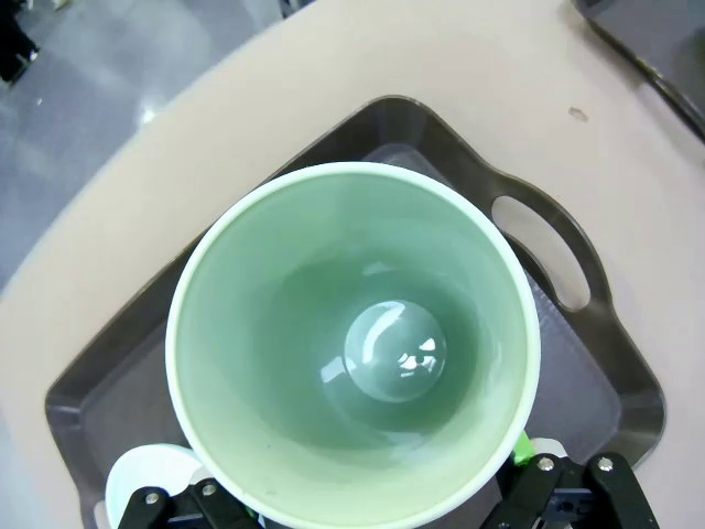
<question>closer one? the point at 145,440 / the point at 304,25</question>
<answer>point at 145,440</answer>
<question>Report the depth value at the point at 266,15. Give it in inches. Digits only.</question>
<answer>50.7</answer>
<question>Of the point at 658,174 and the point at 359,515, which one is farther from the camera?</question>
<answer>point at 658,174</answer>
<question>Is the point at 170,142 nearer the camera than the point at 22,187, or is it the reverse?</question>
<answer>point at 170,142</answer>
<question>Please give distance of the point at 359,515 from the point at 304,25. Give it in inches. Digits only.</question>
<answer>13.6</answer>
